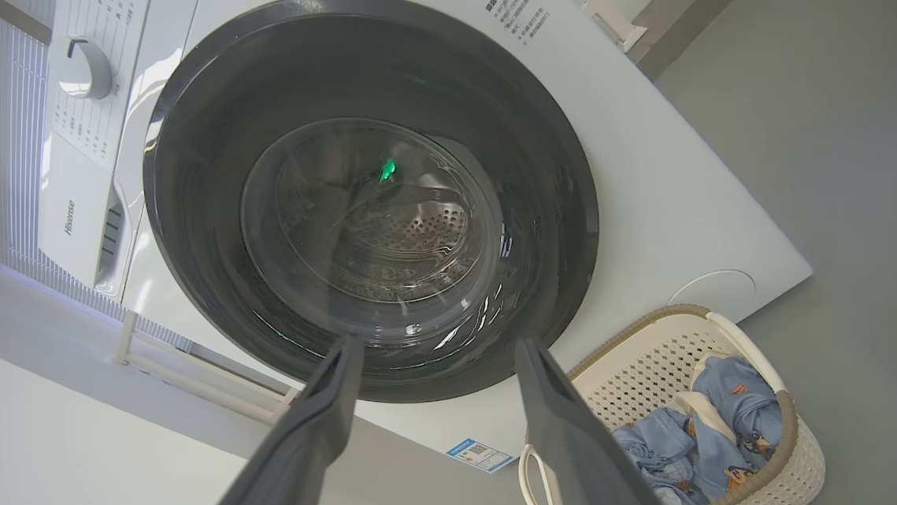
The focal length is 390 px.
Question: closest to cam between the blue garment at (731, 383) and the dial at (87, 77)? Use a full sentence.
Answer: In this photo, of the blue garment at (731, 383) and the dial at (87, 77), the one closer to the camera is the dial.

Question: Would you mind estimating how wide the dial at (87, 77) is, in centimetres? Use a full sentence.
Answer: Edge to edge, the dial at (87, 77) spans 4.1 centimetres.

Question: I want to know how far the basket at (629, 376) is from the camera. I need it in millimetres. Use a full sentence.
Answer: The range from the camera to the basket at (629, 376) is 497 millimetres.

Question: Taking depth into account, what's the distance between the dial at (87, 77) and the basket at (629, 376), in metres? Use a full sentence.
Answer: The distance separating the dial at (87, 77) and the basket at (629, 376) is roughly 0.663 metres.

